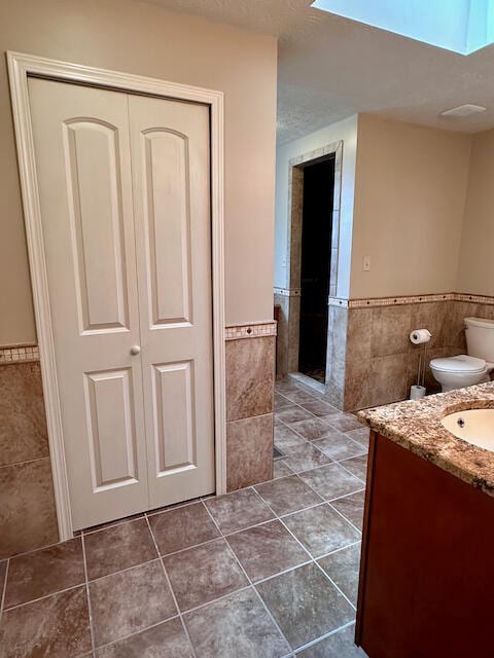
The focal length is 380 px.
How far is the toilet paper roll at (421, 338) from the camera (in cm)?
323.8
